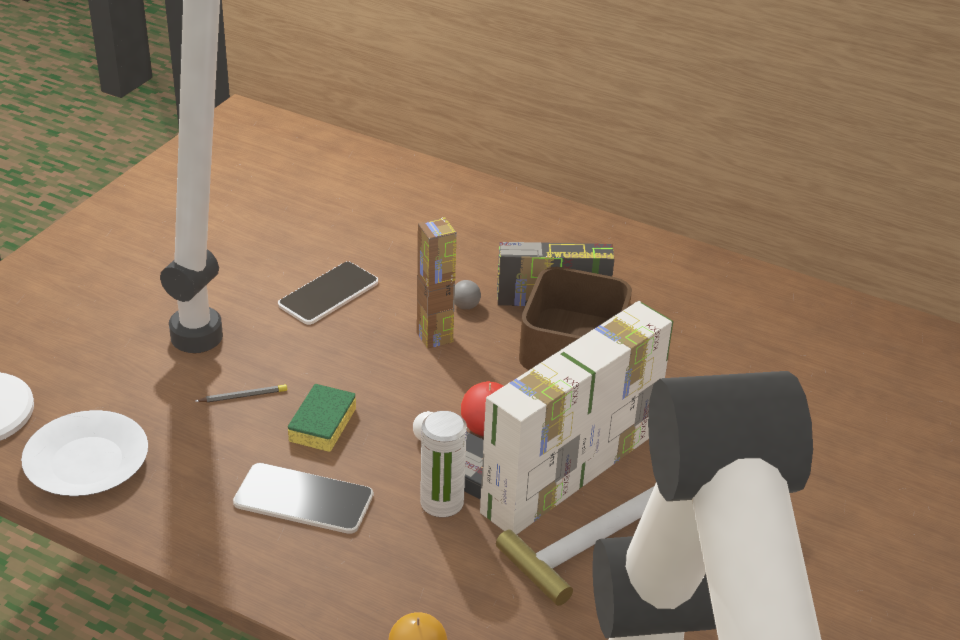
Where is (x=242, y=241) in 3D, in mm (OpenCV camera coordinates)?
(-363, -120, 2174)

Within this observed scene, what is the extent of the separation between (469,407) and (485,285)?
0.335m

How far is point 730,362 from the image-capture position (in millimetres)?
1988

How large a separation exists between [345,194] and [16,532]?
3.298ft

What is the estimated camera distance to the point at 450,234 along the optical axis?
1881mm

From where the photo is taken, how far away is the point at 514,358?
197.8cm

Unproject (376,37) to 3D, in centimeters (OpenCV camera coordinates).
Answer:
(-16.8, -45.8, 230.6)

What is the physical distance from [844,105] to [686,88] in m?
0.234

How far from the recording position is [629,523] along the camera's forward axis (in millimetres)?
1725

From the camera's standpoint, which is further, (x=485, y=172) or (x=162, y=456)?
(x=485, y=172)

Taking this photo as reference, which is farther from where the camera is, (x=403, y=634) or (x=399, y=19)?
(x=399, y=19)

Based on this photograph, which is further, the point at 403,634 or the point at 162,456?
the point at 162,456

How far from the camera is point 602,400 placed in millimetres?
1713

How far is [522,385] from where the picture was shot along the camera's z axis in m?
1.644

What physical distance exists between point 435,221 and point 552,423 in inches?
15.10

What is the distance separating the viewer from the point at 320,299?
205.3 cm

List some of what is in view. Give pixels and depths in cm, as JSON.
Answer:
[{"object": "can", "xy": [443, 463], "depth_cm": 167.3}, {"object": "pencil", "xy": [243, 393], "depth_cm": 188.8}]

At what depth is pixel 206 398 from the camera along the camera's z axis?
1878 millimetres
